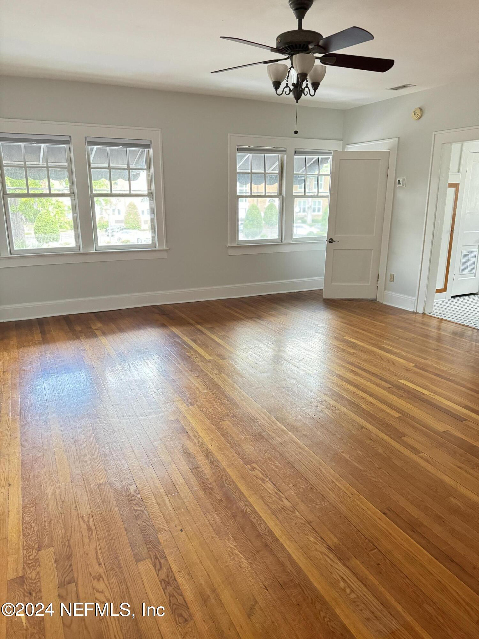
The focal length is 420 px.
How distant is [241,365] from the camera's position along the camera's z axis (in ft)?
12.9

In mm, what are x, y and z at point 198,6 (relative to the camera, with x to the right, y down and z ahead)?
(-299, -2259, 3037)

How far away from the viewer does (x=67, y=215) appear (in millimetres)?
5383

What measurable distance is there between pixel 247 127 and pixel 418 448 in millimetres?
5094

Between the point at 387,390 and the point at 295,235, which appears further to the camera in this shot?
the point at 295,235

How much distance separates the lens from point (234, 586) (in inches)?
65.7

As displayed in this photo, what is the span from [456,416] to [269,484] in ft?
5.13

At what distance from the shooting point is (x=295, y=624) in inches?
59.6

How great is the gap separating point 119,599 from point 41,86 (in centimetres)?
534

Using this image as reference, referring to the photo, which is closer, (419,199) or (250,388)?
(250,388)

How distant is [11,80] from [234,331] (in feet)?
12.5

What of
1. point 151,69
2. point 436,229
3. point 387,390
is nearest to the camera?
point 387,390

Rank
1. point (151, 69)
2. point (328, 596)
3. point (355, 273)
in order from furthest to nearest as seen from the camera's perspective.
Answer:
point (355, 273) > point (151, 69) > point (328, 596)

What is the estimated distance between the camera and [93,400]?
3.23m

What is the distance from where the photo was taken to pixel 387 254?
6.18 m

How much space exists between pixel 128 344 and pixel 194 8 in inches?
119

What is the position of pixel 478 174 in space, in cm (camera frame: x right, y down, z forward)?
(357, -216, 627)

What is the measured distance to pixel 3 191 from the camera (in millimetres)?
5004

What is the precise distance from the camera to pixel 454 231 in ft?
20.7

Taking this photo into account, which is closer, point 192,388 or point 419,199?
point 192,388

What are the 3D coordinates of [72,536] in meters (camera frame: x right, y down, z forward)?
(-0.76, 0.99, 1.92)

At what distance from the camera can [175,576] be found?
5.61ft

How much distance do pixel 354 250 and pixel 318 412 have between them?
155 inches
